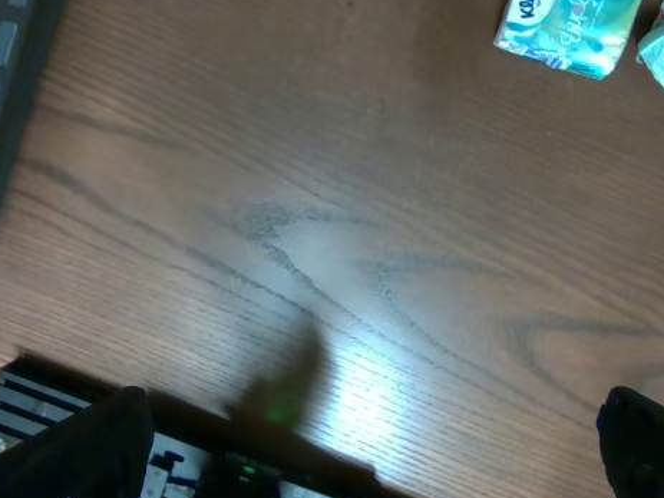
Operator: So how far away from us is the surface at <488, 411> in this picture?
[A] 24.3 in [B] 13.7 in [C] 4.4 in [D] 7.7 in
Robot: B
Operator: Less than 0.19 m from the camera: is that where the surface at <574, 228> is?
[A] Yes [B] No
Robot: B
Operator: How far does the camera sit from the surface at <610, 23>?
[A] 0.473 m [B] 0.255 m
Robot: B
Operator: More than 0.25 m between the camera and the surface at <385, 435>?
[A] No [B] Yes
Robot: B
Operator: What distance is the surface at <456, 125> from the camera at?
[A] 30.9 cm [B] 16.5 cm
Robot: A
